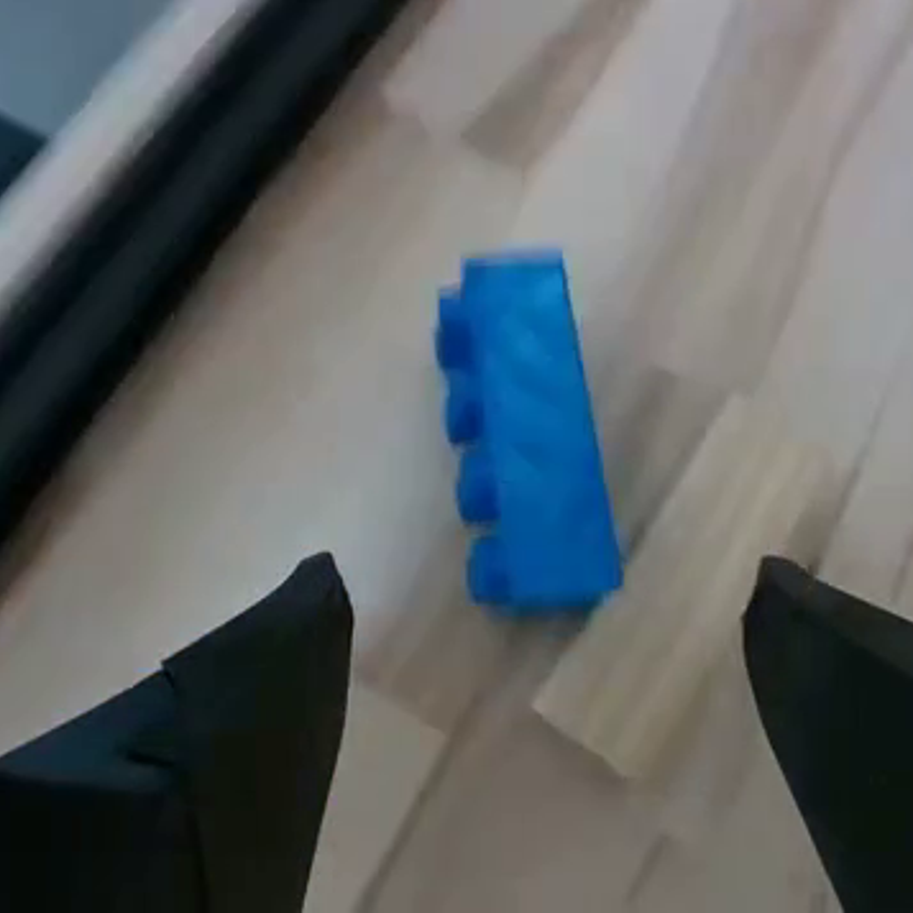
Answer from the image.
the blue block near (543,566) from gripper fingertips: 3 cm.
